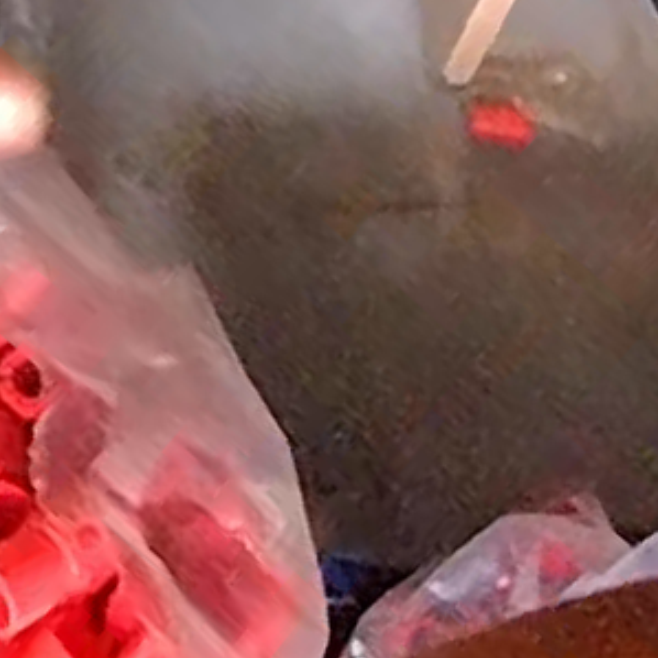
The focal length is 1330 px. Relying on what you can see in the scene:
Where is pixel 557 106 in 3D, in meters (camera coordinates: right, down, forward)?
(0.126, -0.122, 0.723)

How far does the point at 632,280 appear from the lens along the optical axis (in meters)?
0.70

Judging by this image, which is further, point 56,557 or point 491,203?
point 491,203

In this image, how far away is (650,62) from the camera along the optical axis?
731 millimetres

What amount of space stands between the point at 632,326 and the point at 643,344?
0.01m

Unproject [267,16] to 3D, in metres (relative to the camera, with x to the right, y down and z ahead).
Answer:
(-0.038, -0.191, 0.801)

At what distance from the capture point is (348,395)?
67.9 cm

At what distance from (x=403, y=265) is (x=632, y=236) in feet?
0.41

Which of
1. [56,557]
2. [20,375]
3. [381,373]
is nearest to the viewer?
[56,557]

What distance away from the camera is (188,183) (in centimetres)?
75.6

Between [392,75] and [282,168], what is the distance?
89 mm

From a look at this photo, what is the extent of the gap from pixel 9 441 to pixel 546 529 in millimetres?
153

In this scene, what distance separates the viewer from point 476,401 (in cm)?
68.2

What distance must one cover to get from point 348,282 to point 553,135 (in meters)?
0.14

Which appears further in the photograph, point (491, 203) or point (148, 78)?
point (148, 78)

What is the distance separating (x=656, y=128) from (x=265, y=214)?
22.3cm

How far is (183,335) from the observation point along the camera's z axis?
30.3 centimetres

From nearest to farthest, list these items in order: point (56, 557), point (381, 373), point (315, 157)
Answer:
point (56, 557), point (381, 373), point (315, 157)

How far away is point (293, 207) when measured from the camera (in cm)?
74.2

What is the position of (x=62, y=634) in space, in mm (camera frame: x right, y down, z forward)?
(-62, 71, 319)

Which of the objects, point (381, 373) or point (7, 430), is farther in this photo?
point (381, 373)

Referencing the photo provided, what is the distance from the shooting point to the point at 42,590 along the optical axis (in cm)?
31.7

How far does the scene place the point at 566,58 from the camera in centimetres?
72.6
